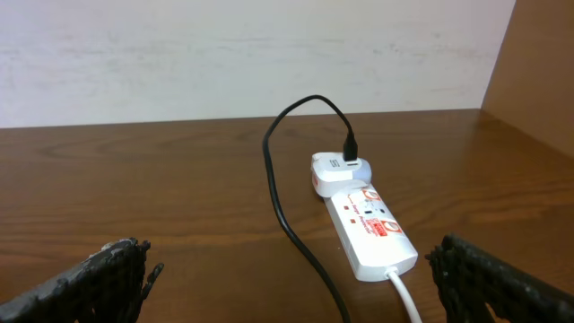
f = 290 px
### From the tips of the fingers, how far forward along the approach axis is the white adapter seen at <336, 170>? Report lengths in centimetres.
Roughly 25.2 cm ahead of the tips.

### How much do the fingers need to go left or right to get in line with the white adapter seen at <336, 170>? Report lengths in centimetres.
That's 6.3 cm right.

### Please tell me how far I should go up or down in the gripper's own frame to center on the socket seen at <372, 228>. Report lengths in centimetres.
Shift 11.6 cm down.

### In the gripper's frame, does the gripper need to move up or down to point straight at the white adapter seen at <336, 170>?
The gripper should go down.

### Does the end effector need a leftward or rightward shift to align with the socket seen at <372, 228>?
Easy: right.

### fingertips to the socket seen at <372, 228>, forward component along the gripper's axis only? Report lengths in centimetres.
It's 17.0 cm.

